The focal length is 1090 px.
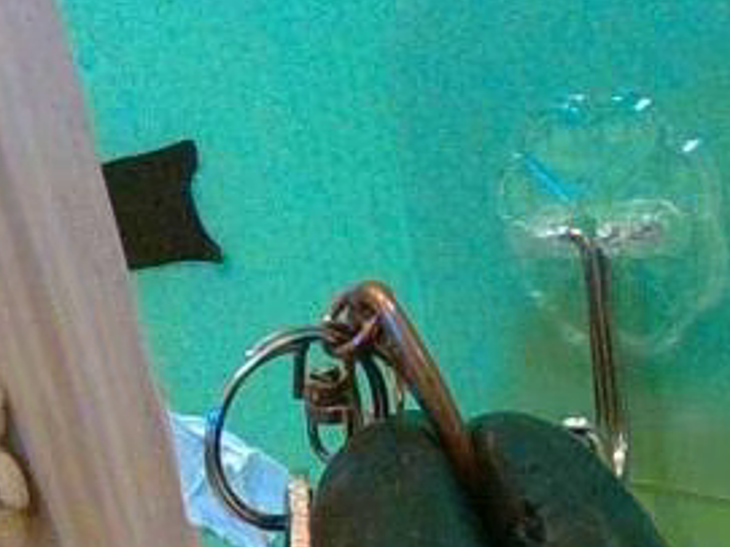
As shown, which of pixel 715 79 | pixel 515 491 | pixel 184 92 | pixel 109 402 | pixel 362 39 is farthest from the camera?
pixel 109 402

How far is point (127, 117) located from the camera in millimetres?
185

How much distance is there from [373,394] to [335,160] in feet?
0.132

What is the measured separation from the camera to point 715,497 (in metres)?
0.122

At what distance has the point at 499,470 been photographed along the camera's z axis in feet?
0.304

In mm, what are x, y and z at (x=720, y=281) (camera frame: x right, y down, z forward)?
(38, 1, 115)

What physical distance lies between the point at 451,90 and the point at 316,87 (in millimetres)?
24

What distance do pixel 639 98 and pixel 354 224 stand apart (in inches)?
1.94

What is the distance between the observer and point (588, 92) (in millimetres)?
120

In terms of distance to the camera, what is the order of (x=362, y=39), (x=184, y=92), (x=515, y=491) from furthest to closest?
(x=184, y=92) → (x=362, y=39) → (x=515, y=491)

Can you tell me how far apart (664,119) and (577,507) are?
0.050 meters

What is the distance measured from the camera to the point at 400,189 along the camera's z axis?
14.5cm

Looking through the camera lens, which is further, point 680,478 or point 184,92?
point 184,92

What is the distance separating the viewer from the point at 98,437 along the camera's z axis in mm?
463

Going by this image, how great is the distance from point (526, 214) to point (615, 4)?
0.026 m

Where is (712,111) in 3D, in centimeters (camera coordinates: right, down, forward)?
(3.5, -1.6, 11.1)

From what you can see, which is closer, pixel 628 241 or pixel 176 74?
pixel 628 241

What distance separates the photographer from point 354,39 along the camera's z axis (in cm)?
14.3

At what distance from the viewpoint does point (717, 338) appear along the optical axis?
117mm

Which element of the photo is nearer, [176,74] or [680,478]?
[680,478]

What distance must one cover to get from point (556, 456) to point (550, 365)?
39 mm

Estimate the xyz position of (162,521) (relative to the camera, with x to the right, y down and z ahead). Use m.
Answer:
(-0.083, 0.102, 0.439)

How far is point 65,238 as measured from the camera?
1.408ft
